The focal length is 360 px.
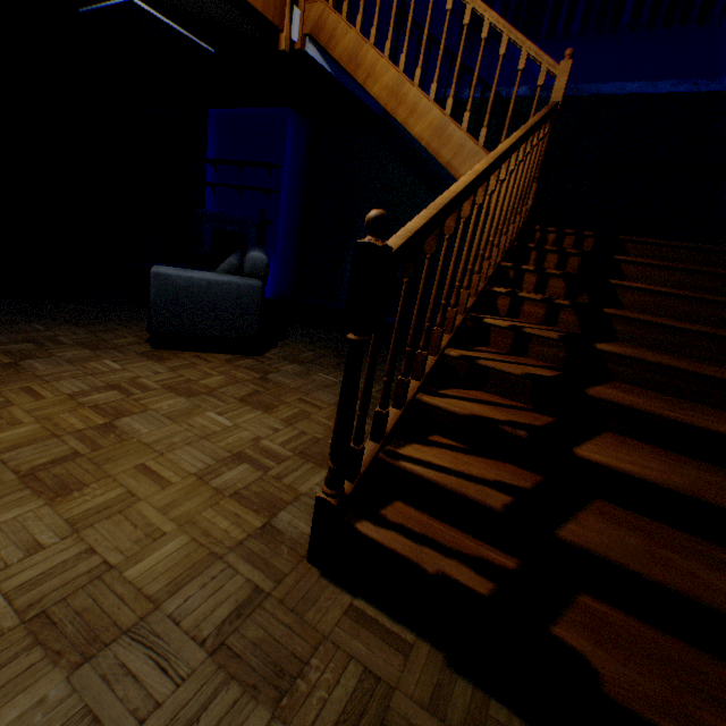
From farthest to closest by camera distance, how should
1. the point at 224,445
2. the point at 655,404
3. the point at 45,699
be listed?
1. the point at 224,445
2. the point at 655,404
3. the point at 45,699

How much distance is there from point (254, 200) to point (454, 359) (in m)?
6.10

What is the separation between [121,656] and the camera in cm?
104

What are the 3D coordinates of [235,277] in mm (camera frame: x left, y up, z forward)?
(1189, 798, 3381)

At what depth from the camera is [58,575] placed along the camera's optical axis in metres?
1.23

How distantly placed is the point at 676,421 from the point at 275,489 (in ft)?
6.20

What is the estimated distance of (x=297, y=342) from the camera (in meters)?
4.43

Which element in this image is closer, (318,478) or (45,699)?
(45,699)

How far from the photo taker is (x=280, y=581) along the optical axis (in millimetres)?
1342

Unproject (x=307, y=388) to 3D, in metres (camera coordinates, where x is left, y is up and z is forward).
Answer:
(0.47, -0.22, 3.11)

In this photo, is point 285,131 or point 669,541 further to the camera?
point 285,131

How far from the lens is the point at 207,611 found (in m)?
1.19

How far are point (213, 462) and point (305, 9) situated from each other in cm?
478

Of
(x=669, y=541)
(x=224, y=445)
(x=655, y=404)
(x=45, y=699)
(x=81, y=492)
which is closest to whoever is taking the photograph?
(x=45, y=699)

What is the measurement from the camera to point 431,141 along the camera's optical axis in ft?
11.6

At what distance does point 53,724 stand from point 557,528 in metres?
1.54

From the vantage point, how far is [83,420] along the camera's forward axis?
2113mm

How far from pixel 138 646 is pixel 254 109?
7.61 m

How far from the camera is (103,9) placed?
3951 millimetres

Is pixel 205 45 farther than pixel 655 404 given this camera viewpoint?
Yes

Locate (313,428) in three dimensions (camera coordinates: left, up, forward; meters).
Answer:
(0.34, -0.44, 2.47)

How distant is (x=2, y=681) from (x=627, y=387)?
8.76 feet

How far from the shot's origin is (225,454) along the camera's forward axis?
6.64 ft
